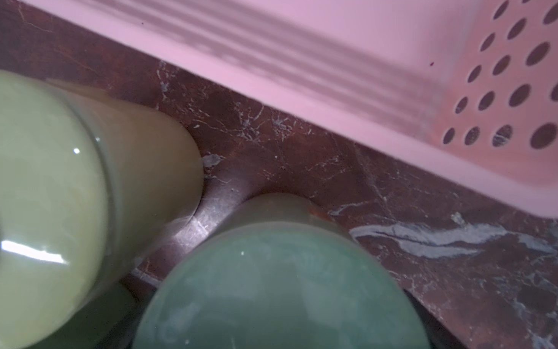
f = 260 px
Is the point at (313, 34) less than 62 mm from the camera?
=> no
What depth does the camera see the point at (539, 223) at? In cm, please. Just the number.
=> 15.1
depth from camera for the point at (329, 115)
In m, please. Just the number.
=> 0.068
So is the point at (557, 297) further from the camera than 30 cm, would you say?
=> no
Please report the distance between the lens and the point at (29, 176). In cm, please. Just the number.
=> 6.8
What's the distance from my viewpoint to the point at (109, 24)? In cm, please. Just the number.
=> 6.9
